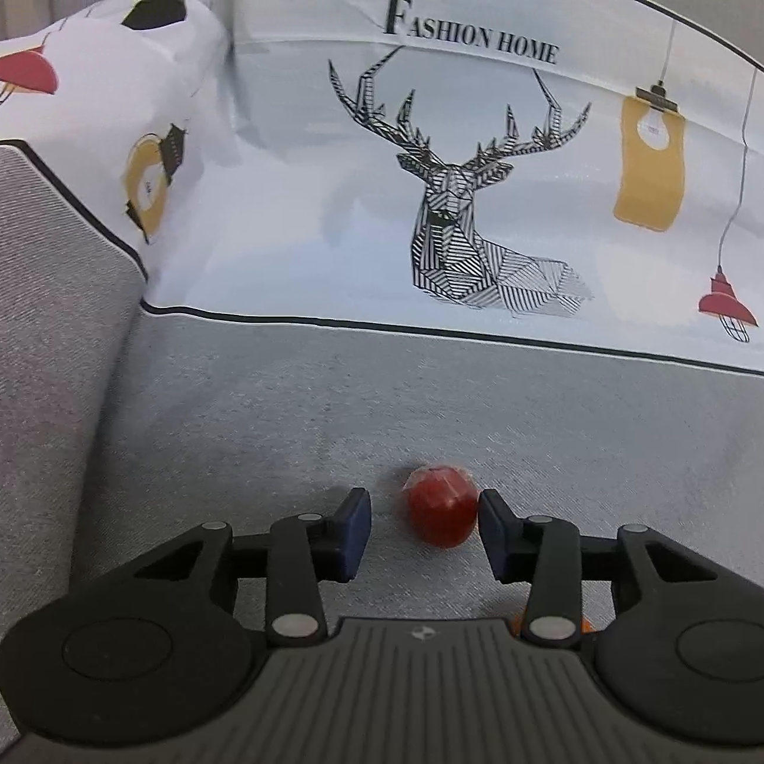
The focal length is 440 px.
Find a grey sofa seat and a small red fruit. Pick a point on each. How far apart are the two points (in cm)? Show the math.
Grey sofa seat: at (616, 441), depth ≈ 21.6 cm
Small red fruit: at (441, 507), depth ≈ 14.3 cm
Offset in the image plane ≈ 9.7 cm
Depth offset = 21.6 − 14.3 = 7.3 cm
Straight-line distance = √(offset in the image plane² + depth offset²) = √(9.7² + 7.3²) = 12.1 cm
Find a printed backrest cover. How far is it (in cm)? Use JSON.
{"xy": [469, 194], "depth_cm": 28.1}
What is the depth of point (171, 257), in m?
0.225
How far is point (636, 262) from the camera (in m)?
0.303
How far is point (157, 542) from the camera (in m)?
0.147
